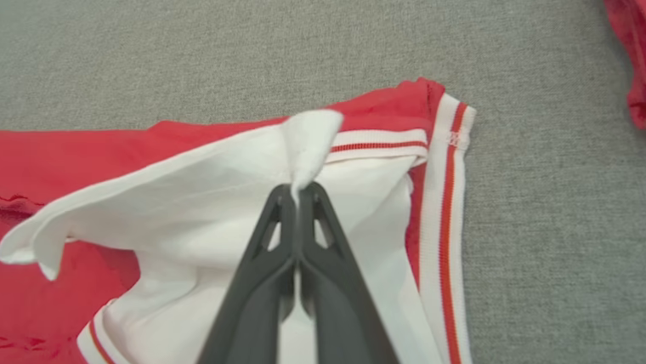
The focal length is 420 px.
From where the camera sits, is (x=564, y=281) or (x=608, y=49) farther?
(x=608, y=49)

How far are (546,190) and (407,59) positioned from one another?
0.09 m

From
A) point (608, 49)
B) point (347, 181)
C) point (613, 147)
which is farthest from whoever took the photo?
point (608, 49)

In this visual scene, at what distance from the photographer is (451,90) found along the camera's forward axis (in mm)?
201

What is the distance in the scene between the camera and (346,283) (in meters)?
0.07

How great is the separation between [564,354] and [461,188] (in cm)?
6.5

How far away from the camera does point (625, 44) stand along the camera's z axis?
0.597 ft

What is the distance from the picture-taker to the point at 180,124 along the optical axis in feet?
0.72

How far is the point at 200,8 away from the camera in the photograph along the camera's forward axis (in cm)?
27.7

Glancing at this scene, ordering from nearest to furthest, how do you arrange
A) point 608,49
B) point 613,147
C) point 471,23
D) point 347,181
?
point 347,181 → point 613,147 → point 608,49 → point 471,23

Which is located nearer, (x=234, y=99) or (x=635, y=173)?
(x=635, y=173)

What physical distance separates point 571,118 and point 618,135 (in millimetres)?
17

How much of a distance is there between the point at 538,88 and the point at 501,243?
7.4 centimetres

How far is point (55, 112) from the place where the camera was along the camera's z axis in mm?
260

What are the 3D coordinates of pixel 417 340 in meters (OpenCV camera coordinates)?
(0.031, 0.054, 0.149)

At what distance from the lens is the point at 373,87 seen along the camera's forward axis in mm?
212

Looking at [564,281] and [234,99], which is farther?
[234,99]

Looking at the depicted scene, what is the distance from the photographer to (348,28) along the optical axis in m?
0.23

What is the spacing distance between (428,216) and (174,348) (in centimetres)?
11.0

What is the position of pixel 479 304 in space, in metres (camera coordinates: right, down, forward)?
(0.056, 0.044, 0.160)

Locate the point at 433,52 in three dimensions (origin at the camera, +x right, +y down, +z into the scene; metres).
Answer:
(0.055, -0.065, 0.214)

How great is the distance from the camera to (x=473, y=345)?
0.15 metres

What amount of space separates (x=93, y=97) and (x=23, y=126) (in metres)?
0.06
